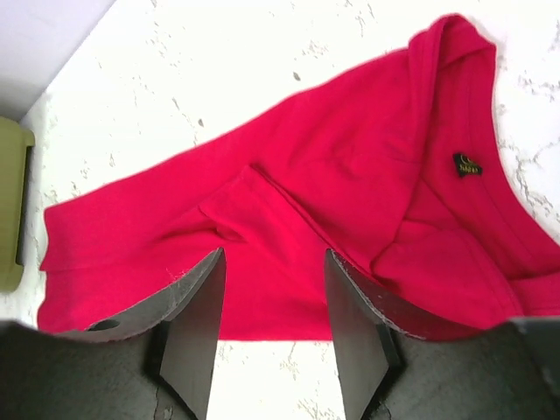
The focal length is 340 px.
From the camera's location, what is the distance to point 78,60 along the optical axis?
0.61 meters

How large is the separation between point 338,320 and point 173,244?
0.29 meters

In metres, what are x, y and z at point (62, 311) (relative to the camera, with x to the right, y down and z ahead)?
(-0.324, 0.151, 0.508)

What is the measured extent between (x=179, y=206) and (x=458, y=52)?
0.30 m

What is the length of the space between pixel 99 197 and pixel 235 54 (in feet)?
0.95

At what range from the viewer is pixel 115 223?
1.497 ft

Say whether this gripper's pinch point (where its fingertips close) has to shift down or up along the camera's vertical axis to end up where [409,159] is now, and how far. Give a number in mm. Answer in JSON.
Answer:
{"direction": "up", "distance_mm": 56}

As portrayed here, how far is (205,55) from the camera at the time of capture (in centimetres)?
39.7

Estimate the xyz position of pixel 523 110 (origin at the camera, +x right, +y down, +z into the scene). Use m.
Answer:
(0.152, -0.062, 0.210)

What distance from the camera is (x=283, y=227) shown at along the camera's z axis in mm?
293

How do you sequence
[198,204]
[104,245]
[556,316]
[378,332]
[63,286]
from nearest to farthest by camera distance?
[378,332], [556,316], [198,204], [104,245], [63,286]

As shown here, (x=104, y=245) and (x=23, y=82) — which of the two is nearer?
(x=104, y=245)

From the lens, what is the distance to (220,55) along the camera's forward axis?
1.252ft

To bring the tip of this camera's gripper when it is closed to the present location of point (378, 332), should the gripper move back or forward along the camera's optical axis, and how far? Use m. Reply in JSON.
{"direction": "back", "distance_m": 0.079}

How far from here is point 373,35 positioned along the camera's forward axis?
27.5 cm

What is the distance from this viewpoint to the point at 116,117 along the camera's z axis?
1.638 feet

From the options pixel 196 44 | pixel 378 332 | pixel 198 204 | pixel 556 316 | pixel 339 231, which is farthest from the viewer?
pixel 196 44

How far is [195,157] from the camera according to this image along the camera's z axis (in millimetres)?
377

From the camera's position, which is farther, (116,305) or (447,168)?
(116,305)

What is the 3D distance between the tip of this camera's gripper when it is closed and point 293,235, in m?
0.14

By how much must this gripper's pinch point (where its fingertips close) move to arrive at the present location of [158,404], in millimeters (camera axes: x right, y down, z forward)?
(-22, 18, -81)

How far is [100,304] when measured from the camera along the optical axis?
0.46 meters

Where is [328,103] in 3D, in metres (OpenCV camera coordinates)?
(0.040, -0.086, 0.273)

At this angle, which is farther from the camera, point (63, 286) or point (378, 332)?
point (63, 286)

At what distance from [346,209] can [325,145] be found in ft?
0.18

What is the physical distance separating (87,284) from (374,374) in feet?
1.66
